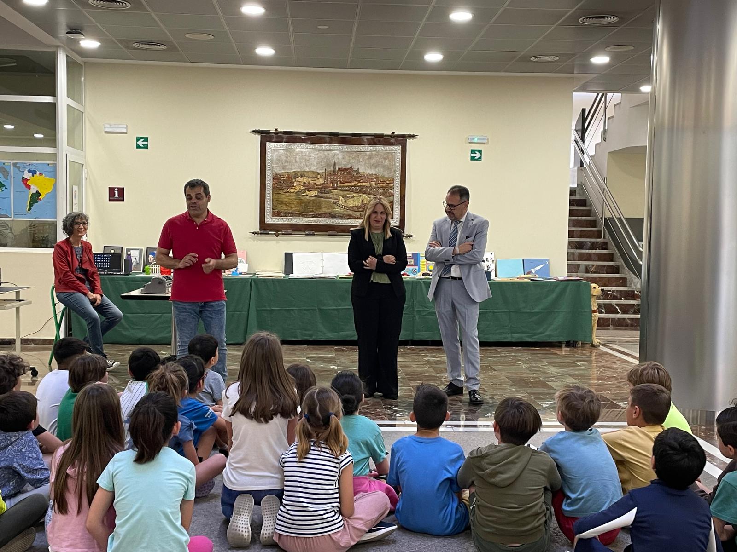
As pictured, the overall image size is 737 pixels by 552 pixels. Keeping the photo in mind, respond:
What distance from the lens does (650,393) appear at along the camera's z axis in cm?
299

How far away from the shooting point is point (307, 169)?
8.61 m

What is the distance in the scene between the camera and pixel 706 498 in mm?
2781

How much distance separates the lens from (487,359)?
744cm

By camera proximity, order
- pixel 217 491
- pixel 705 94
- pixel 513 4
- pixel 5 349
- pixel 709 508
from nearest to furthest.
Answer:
pixel 709 508 → pixel 217 491 → pixel 705 94 → pixel 513 4 → pixel 5 349

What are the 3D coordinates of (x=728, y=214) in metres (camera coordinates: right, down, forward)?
(2.50, -0.43, 4.88)

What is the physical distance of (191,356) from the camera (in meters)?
3.58

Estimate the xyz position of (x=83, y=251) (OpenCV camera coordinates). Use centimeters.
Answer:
(-251, -22, 618)

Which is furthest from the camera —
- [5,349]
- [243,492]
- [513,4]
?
[5,349]

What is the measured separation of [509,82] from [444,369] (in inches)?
156

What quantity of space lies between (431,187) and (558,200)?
162cm

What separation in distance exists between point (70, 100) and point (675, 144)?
639 cm

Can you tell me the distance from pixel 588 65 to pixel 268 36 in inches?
145

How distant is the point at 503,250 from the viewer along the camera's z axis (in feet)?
28.9

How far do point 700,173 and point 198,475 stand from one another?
3884 millimetres

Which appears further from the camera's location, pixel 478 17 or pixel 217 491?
pixel 478 17

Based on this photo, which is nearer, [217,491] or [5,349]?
[217,491]

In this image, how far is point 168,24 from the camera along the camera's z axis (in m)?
6.74

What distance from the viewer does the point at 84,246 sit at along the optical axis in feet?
20.3

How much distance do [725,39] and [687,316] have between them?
1.93m

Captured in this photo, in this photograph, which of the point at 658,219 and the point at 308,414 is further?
the point at 658,219

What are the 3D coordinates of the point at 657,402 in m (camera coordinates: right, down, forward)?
(1.22, 0.53, 2.96)

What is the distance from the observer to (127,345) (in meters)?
7.82
